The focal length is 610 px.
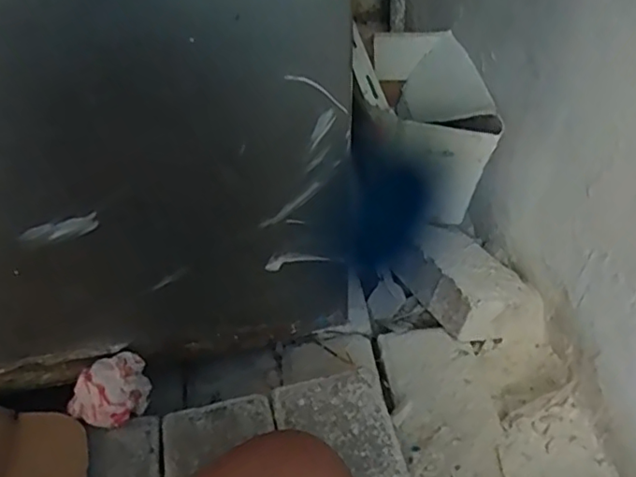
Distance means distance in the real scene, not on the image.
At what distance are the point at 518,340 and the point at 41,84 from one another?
1.946 feet

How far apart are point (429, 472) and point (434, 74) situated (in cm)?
64.7

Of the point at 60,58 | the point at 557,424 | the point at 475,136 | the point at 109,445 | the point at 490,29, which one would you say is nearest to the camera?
the point at 60,58

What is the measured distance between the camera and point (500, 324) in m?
0.713

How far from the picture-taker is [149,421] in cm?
59.1

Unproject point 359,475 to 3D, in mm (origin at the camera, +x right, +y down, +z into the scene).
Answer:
(37, 211, 540)

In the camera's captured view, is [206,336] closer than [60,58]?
No

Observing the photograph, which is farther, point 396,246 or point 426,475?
point 396,246

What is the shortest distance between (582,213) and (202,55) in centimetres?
41.5

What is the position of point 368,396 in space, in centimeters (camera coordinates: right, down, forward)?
(5.0, 15.4, 59.3)

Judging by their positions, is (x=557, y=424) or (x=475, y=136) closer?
(x=557, y=424)

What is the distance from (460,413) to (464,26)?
0.597 metres

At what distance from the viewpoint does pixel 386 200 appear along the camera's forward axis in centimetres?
78.5

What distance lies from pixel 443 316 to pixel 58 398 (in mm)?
434

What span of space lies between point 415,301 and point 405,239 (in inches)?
3.21

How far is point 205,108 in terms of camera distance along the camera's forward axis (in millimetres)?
533

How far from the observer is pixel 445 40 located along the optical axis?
98.0cm

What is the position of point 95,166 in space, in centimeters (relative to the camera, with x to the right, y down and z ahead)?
(-21.7, -7.1, 59.1)

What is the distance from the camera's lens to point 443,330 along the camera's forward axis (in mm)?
721

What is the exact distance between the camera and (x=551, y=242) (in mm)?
698

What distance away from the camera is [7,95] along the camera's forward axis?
0.438 m

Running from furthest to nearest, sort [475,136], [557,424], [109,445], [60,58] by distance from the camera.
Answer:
[475,136] → [557,424] → [109,445] → [60,58]

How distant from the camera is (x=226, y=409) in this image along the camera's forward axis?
1.943 ft
